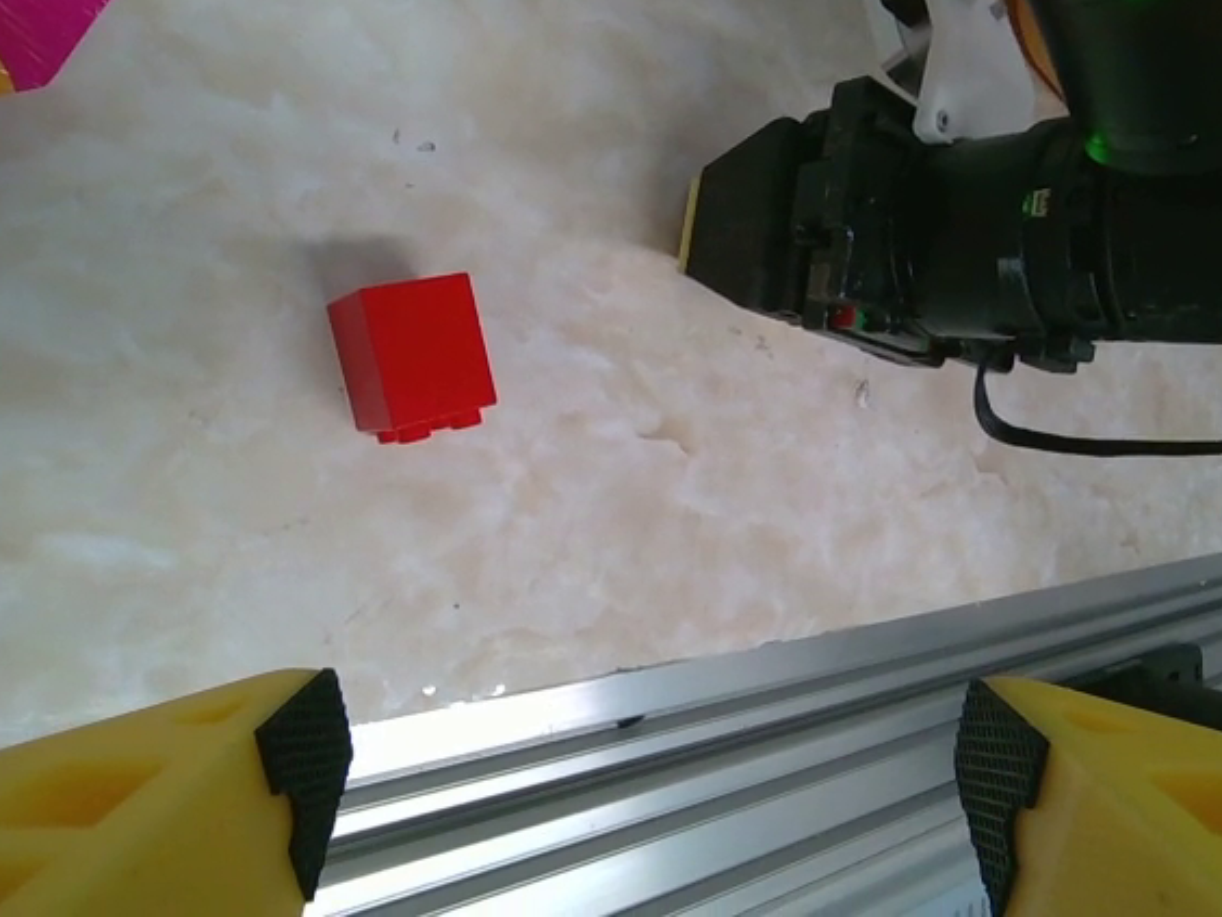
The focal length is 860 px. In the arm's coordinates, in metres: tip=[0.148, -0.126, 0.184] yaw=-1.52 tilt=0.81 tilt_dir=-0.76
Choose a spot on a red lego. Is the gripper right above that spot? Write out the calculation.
Red lego: at (408, 337)
Spot straight below the gripper: (265, 559)
Offset right in the image ≈ 0.027 m
Offset up in the image ≈ 0.061 m
Image right, in the arm's axes = (cos(yaw), sin(yaw)) = (cos(-1.52), sin(-1.52)) = (0.051, -0.999)
Image up, in the arm's axes = (-sin(yaw), cos(yaw)) = (0.999, 0.051)
Move = offset right × image right + offset up × image up = 0.027 × (0.051, -0.999) + 0.061 × (0.999, 0.051) = (0.062, -0.024) m
Goal = tip + move = (0.148, -0.126) + (0.062, -0.024) = (0.210, -0.150) m
Distance to move = √(0.062² + (-0.024)²) = 0.066 m
Lined up (within 0.02 m)? 0.066 ≥ 0.02, so no
